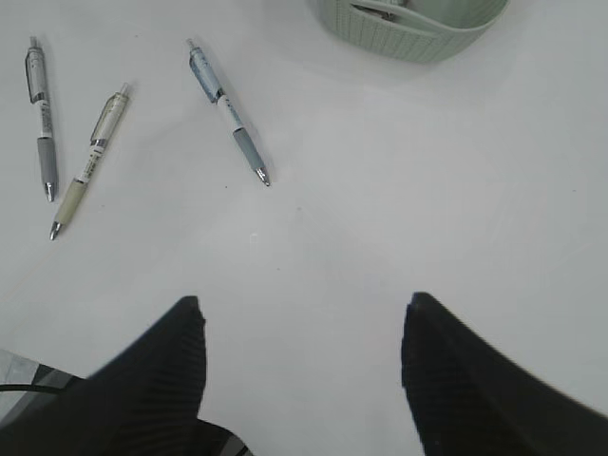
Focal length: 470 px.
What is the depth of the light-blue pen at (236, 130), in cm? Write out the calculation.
Real size ≈ 15.0 cm
Endpoints: (188, 44), (267, 186)
Size in the image = √((267 - 188)² + (186 - 44)²) = 162 px
Distance from the camera = focal length × real size / size in the image = 470 × 15.0 / 162 = 43.5 cm
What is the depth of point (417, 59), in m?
0.41
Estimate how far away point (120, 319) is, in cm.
39.9
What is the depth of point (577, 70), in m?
0.42
